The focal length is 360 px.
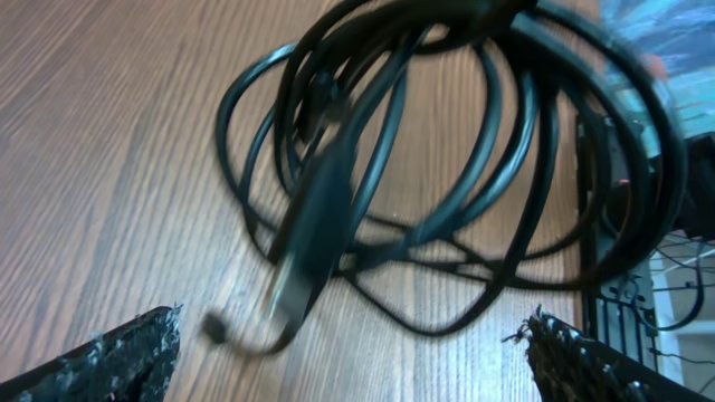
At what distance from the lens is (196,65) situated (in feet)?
1.222

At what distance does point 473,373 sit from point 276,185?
257 mm

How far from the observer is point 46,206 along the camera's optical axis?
295 millimetres

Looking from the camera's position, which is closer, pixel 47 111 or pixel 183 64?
pixel 47 111

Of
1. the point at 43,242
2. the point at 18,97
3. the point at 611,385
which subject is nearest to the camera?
the point at 611,385

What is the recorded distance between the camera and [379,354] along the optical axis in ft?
1.059

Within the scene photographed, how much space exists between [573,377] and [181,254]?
30.5 centimetres

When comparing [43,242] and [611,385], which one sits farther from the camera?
[43,242]

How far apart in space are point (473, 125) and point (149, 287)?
0.380m

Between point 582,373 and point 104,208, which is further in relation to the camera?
point 104,208

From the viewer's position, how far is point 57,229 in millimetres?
291

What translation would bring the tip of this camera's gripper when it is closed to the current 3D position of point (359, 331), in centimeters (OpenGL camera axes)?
(0.1, -8.3, -23.0)

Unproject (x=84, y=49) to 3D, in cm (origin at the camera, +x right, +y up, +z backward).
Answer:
(-26.5, 14.7, -34.7)

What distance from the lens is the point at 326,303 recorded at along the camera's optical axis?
326 millimetres

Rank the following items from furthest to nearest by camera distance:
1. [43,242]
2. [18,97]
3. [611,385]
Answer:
[18,97]
[43,242]
[611,385]

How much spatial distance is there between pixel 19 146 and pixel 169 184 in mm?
122

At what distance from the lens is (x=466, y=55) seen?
480 millimetres

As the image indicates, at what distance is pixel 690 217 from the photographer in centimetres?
29.5

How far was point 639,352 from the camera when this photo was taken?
1.253 feet

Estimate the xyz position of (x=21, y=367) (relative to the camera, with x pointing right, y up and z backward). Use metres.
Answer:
(-0.240, -0.119, -0.257)

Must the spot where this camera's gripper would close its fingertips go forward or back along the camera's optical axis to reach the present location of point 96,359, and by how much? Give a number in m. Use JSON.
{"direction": "back", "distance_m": 0.028}

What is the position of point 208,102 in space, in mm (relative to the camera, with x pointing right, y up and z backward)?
(-151, 99, -362)

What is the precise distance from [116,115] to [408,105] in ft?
0.981

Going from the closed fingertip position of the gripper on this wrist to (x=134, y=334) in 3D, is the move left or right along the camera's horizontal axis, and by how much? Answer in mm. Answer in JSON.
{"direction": "left", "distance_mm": 48}

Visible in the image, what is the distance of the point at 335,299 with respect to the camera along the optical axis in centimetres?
32.9

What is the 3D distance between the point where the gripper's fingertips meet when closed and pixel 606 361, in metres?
0.055

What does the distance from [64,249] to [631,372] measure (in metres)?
0.362
